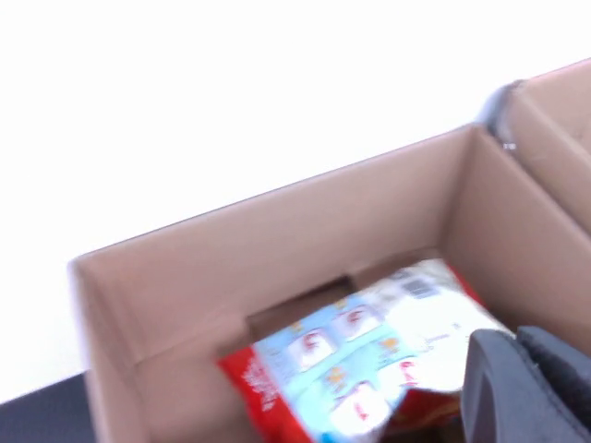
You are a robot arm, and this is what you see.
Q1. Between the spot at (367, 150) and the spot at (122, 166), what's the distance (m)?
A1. Approx. 0.178 metres.

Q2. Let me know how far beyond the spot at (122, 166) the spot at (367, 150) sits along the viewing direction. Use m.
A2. Approx. 0.082 metres.

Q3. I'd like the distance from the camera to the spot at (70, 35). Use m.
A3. Approx. 0.263 metres.

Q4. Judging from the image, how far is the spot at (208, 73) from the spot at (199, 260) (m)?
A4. Approx. 0.154 metres.

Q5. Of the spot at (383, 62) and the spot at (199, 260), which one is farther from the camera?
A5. The spot at (199, 260).

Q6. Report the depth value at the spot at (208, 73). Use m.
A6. Approx. 0.308 metres.

